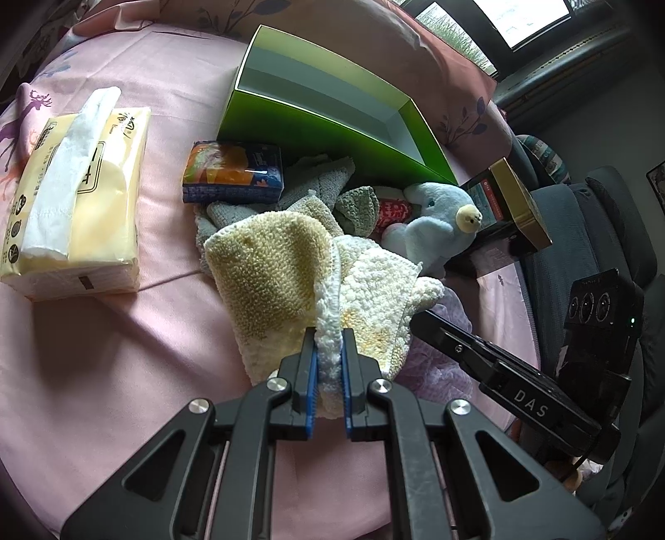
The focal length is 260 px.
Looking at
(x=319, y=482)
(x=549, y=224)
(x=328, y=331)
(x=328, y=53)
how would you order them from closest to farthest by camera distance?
(x=328, y=331) < (x=319, y=482) < (x=328, y=53) < (x=549, y=224)

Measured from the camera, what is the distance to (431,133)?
308mm

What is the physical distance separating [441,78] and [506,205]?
44.1 centimetres

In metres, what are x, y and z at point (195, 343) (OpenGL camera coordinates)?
(-0.082, -0.043, -0.131)

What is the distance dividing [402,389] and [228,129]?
0.20 meters

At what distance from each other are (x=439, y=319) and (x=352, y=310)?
59 mm

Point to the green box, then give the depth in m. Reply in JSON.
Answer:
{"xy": [333, 108], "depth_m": 0.320}

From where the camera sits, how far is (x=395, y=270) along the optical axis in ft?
0.56

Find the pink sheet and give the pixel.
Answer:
(104, 353)

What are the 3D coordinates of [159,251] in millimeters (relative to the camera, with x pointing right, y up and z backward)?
(-114, 13, -139)

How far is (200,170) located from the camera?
0.14 meters

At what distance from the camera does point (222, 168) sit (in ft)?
0.49

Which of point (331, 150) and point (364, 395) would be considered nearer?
point (364, 395)

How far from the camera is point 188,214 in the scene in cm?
15.8

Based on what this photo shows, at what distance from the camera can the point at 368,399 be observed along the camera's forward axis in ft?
0.25

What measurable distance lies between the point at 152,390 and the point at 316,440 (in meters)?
0.11

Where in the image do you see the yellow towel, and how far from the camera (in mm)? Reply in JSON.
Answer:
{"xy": [270, 287], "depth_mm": 117}

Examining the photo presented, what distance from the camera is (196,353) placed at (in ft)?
0.42

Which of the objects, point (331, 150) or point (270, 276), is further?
point (331, 150)

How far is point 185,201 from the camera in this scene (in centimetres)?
15.3
